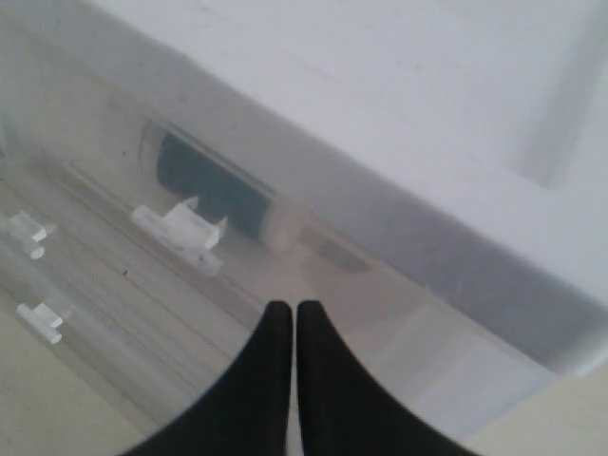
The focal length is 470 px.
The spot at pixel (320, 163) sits 8.1 centimeters from the camera.
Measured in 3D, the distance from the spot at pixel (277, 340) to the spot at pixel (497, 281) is 4.4 centimeters.
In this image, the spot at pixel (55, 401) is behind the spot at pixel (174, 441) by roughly 18.2 centimeters.
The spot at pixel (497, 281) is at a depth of 7.2 centimeters.
